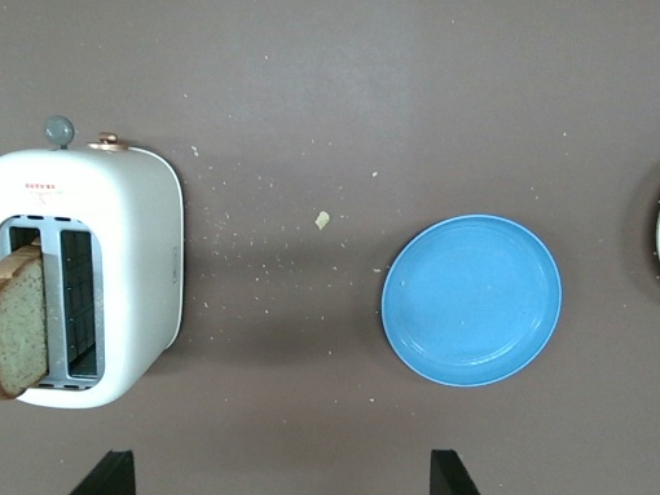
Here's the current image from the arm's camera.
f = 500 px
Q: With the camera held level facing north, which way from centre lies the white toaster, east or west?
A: west
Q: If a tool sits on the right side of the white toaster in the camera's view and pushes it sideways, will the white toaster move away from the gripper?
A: yes
